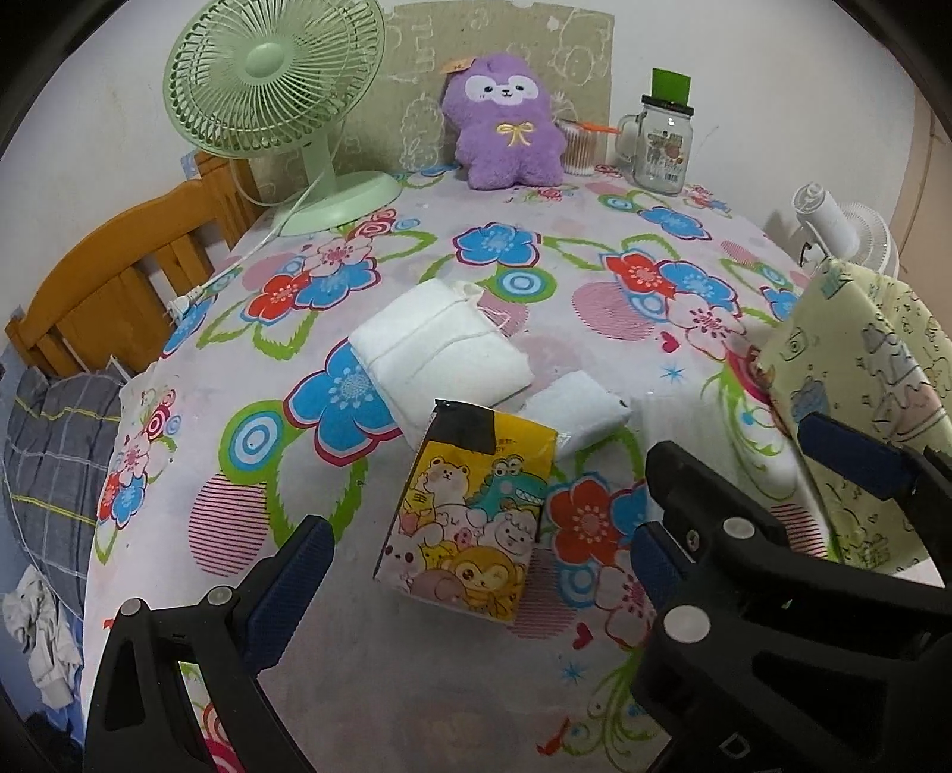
Question: Where in the image can you see the cartoon tissue pack? Write "can't see it" for anything that's not in the picture.
Answer: 476,518

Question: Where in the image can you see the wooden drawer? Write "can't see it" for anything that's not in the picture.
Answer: can't see it

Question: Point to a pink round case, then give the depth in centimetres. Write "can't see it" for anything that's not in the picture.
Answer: can't see it

